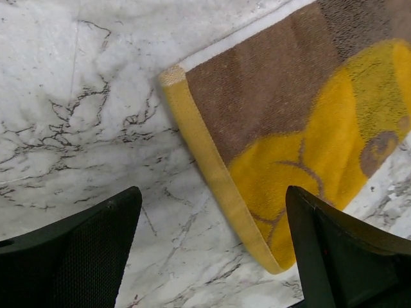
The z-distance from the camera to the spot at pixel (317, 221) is 3.9 inches.
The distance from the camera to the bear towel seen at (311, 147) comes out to 7.5 inches.
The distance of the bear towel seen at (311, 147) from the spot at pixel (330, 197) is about 1.7 inches.
